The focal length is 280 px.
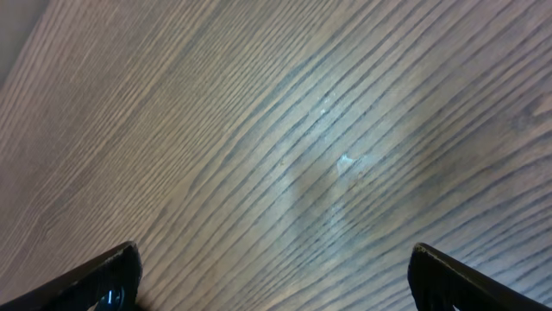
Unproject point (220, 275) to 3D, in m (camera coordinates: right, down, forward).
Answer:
(-0.045, 0.101, 0.234)

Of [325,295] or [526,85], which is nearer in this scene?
[526,85]

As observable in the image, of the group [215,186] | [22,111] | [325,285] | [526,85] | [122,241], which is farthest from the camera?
[22,111]

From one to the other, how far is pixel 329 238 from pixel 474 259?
9.0 cm

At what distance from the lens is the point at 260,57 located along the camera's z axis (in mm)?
213

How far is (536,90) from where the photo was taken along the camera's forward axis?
157 millimetres

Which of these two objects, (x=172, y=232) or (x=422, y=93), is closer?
(x=422, y=93)

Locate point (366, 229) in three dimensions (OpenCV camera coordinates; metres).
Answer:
(0.064, 0.052, 0.192)

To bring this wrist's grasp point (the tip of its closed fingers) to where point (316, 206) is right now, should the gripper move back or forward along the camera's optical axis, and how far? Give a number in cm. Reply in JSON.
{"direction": "forward", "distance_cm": 10.9}

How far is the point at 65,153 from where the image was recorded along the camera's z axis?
293 mm

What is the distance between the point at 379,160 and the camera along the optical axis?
18.7 cm

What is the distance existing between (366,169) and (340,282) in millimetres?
83

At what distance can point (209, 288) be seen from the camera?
9.40 inches

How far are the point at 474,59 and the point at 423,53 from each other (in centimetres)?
2.9

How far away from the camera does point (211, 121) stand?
0.753 ft

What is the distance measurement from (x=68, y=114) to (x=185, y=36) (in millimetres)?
160

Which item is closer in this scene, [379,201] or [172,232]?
[379,201]

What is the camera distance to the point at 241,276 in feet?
0.745

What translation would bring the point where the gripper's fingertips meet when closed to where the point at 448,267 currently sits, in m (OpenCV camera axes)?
(0.047, -0.005, -0.020)

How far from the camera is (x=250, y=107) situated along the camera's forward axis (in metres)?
0.217

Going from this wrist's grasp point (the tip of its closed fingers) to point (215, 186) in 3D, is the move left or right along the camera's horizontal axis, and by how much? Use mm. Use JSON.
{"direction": "left", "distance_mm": 48}

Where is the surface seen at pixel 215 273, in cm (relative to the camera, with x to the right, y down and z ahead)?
(-4.9, 10.1, 23.6)

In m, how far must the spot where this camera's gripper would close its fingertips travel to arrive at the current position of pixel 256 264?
0.138

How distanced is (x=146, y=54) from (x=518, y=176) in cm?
29.0

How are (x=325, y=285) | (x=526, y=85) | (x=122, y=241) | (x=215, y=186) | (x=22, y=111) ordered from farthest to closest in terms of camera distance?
1. (x=22, y=111)
2. (x=122, y=241)
3. (x=215, y=186)
4. (x=325, y=285)
5. (x=526, y=85)

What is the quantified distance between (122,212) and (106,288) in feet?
0.715

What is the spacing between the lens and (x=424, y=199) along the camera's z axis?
17.9cm
